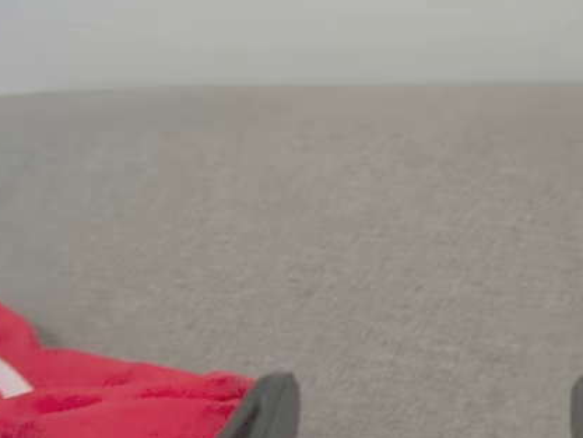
1. Work out how far the surface at (278, 23) is from the surface at (137, 256). A rough figure will do. Don't use digits.
forty centimetres
2. How far does the surface at (278, 23) lie from the point of view of this shot? A rough figure will do. Don't use digits.
sixty-eight centimetres
3. Could you figure out which of the surface at (137, 256) and the surface at (478, 281) is farther away?
the surface at (137, 256)
4. What's the distance from my viewpoint to the surface at (576, 307)? A rough figure will do. Don't use digits.
twenty-four centimetres
